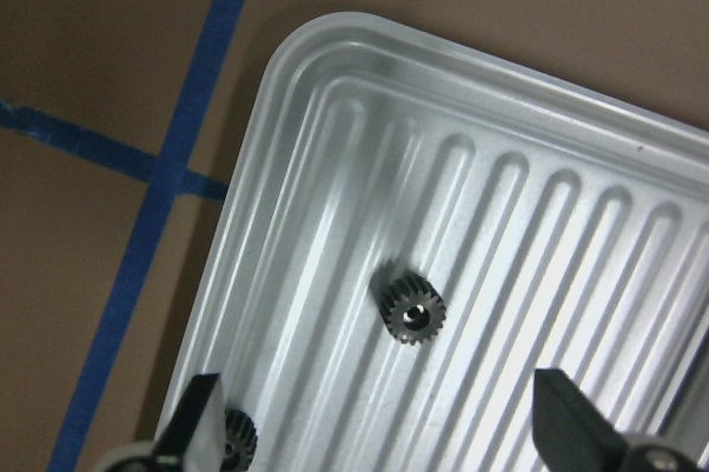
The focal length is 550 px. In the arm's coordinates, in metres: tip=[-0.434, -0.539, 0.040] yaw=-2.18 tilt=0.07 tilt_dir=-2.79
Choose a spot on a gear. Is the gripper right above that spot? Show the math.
Gear: pixel (411, 307)
Going straight down, the gripper lands at: (360, 329)
Offset right in the picture ~ 0.018 m
Offset up in the picture ~ 0.011 m
Picture right, in the arm's axes = (cos(yaw), sin(yaw)) = (cos(-2.18), sin(-2.18)) = (-0.572, -0.820)
Picture up, in the arm's axes = (-sin(yaw), cos(yaw)) = (0.820, -0.572)
Move = offset right * picture right + offset up * picture up = 0.018 * (-0.572, -0.820) + 0.011 * (0.820, -0.572) = (-0.001, -0.021) m
Goal = tip + move = (-0.434, -0.539) + (-0.001, -0.021) = (-0.435, -0.560) m
Length of the move = sqrt((-0.001)**2 + (-0.021)**2) = 0.021 m
Lined up (within 0.02 m)? 0.021 >= 0.02, so no
